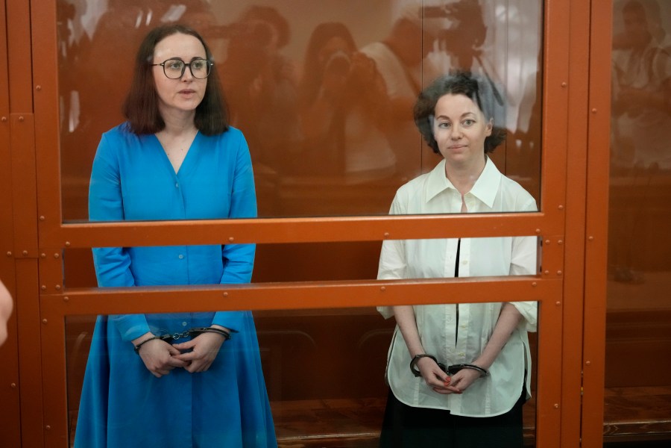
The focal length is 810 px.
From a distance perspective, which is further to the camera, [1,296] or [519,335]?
[519,335]

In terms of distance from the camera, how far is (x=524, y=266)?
248 centimetres

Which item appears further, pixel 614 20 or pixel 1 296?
pixel 614 20

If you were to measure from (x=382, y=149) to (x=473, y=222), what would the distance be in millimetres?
349

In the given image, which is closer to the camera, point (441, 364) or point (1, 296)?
point (1, 296)

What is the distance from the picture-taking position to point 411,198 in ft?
7.89

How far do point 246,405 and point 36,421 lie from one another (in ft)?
1.98

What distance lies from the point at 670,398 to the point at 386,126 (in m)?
1.37

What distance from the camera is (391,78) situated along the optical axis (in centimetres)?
235

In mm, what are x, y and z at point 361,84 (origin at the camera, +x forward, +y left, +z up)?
(2344, -76, 403)

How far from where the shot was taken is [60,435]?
7.74 feet

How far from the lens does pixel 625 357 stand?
8.98ft

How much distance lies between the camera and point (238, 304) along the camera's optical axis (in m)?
2.35

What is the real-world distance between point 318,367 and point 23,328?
34.0 inches

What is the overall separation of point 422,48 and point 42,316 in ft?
4.37

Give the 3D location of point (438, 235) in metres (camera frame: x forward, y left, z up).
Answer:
(2.41, -0.30, -0.03)

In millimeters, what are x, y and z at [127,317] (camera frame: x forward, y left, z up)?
(2348, 600, -270)

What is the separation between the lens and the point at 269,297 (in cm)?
236

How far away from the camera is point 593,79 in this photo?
245cm

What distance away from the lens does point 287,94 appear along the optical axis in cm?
233

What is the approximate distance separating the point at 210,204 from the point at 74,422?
2.48ft
